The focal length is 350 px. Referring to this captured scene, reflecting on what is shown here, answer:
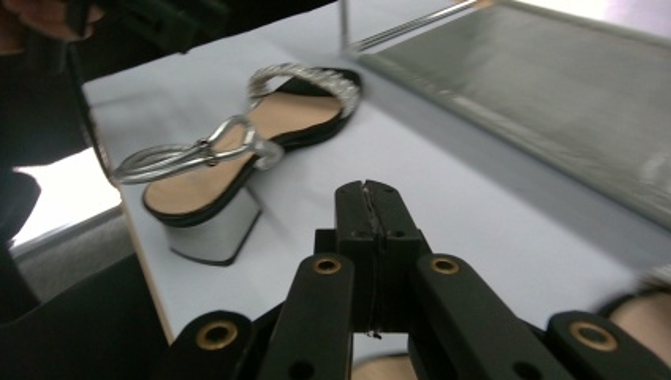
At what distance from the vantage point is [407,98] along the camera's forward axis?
13.47 inches

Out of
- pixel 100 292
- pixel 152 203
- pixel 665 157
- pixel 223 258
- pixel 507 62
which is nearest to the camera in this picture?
pixel 152 203

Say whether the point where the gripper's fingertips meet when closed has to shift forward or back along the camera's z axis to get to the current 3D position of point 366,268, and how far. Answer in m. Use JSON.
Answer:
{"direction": "back", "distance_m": 0.034}

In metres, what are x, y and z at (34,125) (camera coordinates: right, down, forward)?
(-0.946, -0.200, 1.073)

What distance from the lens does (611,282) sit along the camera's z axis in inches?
7.82

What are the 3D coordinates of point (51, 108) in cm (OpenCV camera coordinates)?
(-88.7, -25.4, 106.8)

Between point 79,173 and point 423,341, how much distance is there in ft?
4.902

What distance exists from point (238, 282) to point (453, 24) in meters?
0.412

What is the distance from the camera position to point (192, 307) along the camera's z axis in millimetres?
212

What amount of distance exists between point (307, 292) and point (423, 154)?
0.789ft

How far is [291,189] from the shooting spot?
27.2 centimetres

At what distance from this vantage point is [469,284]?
65 millimetres

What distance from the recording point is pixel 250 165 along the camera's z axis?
22.5 cm

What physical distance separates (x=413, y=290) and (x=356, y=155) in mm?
223

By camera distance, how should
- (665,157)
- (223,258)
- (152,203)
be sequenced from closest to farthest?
(152,203) < (223,258) < (665,157)

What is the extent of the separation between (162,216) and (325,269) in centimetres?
15.6

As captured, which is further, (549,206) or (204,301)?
(549,206)

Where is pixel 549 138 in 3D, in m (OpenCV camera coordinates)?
(0.177, -0.042, 0.281)

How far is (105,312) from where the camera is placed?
298 mm

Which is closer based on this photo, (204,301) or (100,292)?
(204,301)

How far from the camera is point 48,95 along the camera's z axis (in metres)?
1.042

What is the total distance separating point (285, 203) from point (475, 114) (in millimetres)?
186

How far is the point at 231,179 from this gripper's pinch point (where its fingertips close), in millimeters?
123

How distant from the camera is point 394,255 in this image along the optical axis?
0.078 m

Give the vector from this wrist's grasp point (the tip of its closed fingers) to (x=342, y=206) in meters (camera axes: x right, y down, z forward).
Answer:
(-0.007, -0.002, -0.017)

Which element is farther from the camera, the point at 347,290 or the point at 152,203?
the point at 152,203

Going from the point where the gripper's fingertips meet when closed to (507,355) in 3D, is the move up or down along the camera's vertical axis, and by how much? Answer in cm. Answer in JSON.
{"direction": "down", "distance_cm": 1.7}
